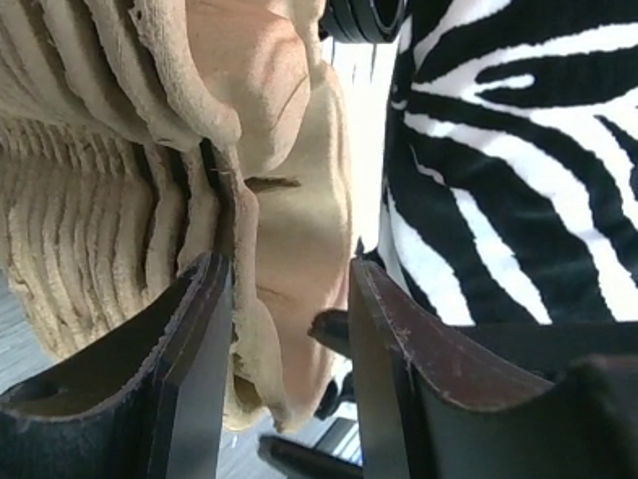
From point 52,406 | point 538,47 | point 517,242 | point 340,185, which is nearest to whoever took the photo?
point 52,406

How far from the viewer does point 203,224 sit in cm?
15.3

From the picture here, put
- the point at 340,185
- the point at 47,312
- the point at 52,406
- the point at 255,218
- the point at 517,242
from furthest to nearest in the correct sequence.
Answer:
the point at 517,242 → the point at 340,185 → the point at 47,312 → the point at 255,218 → the point at 52,406

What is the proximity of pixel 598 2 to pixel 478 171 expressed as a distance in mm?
152

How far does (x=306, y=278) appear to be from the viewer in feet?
0.782

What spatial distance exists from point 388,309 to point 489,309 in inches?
18.17

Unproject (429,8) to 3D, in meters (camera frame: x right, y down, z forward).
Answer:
(0.089, -0.187, 0.505)

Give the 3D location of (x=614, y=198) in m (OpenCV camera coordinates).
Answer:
(0.238, -0.033, 0.518)

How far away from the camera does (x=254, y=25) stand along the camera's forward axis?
0.151 metres

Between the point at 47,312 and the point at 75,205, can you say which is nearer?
the point at 75,205

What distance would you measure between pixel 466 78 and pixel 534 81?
51mm

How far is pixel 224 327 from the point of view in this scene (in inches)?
5.41

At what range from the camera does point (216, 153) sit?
5.76 inches

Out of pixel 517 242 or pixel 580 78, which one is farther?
pixel 517 242

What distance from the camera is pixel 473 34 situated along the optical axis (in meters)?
0.488

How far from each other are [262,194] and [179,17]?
0.119m

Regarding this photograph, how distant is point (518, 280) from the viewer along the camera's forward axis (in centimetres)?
53.1

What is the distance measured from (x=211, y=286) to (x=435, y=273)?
17.30 inches

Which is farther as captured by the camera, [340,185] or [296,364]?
[340,185]

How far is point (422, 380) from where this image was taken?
0.255ft

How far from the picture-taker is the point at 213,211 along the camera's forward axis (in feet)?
0.505

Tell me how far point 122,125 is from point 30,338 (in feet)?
0.510

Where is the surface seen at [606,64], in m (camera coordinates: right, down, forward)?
(0.217, -0.133, 0.477)
